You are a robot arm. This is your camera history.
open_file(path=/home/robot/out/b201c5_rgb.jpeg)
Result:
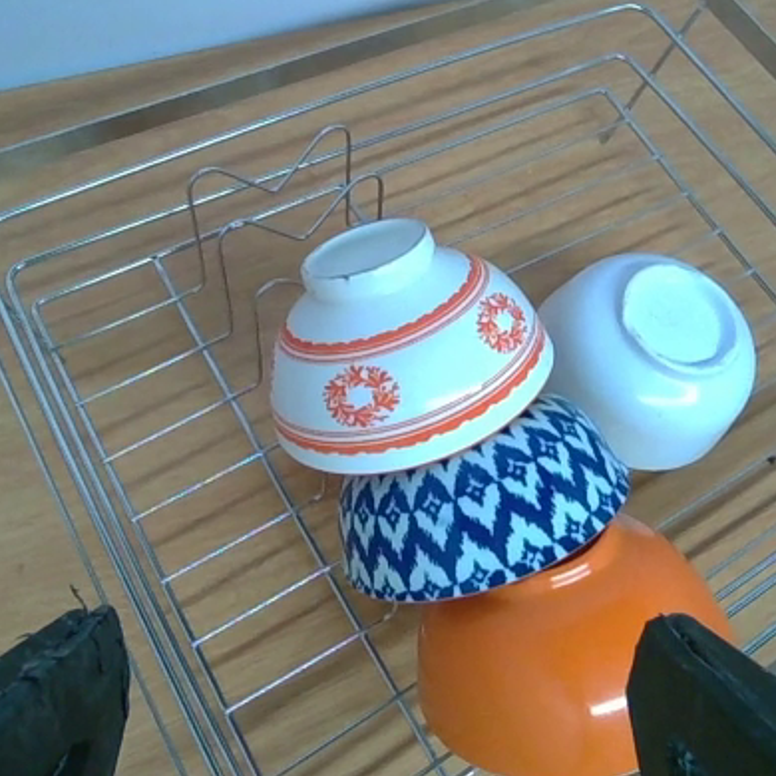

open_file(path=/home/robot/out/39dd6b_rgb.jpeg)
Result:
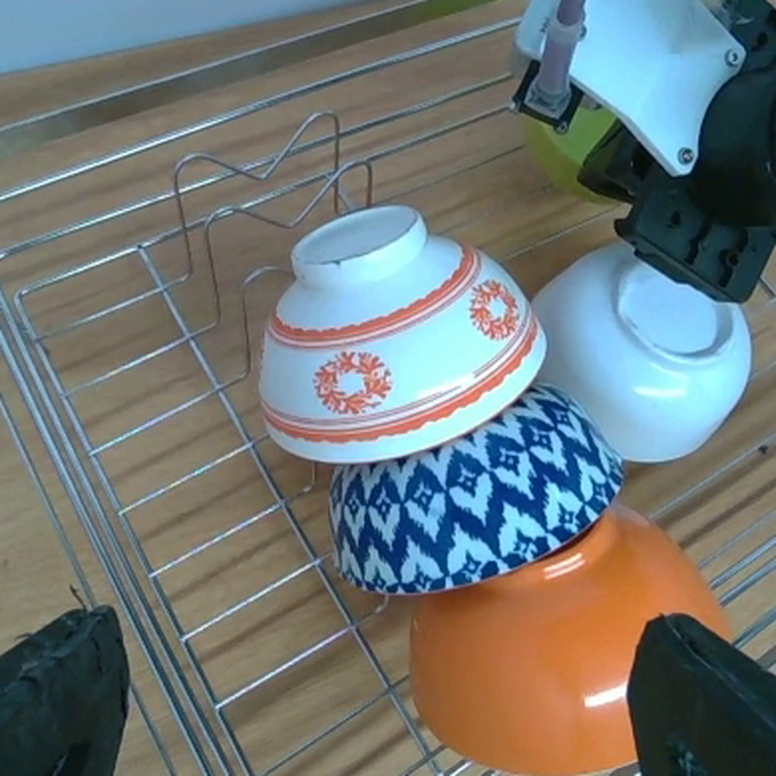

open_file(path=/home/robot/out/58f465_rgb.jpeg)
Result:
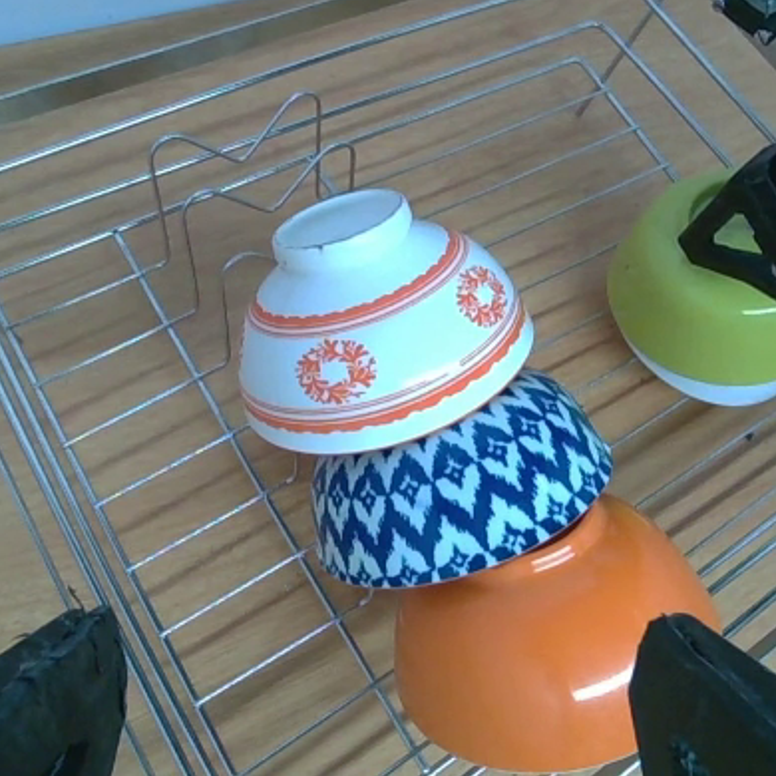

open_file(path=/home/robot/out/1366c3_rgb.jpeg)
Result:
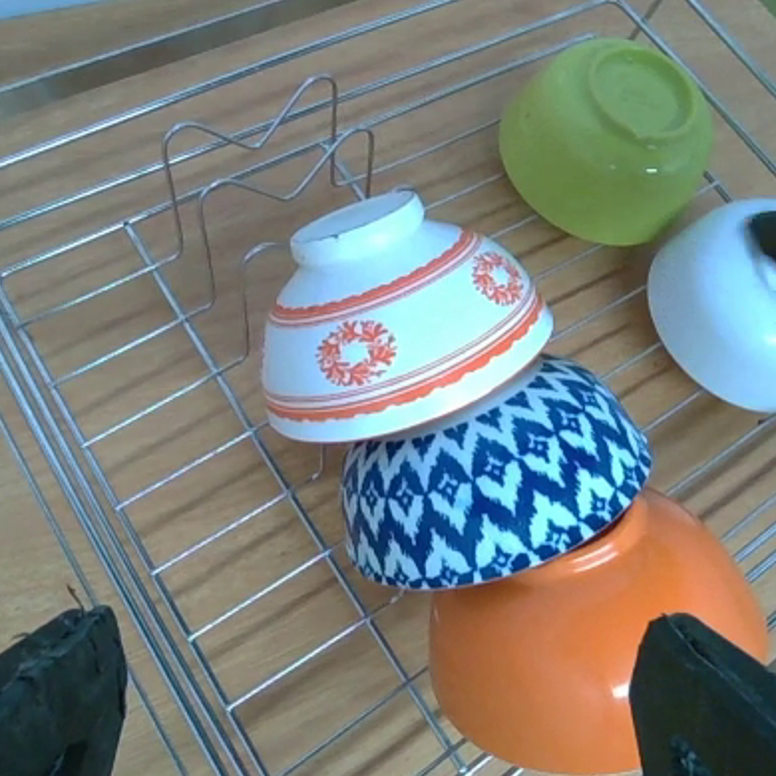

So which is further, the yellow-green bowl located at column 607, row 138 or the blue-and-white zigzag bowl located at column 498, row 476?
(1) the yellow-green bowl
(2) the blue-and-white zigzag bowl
1
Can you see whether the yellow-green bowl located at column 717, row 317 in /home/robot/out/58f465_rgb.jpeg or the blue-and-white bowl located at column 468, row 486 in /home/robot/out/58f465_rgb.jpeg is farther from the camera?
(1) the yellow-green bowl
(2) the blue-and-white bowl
1
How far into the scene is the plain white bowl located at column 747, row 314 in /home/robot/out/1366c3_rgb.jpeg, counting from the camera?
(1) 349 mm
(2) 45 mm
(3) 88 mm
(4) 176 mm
1
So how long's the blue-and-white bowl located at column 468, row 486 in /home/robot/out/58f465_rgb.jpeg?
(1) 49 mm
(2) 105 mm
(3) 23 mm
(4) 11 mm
2
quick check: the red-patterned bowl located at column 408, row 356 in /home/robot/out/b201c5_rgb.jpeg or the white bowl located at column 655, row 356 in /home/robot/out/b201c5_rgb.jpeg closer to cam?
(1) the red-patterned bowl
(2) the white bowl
1
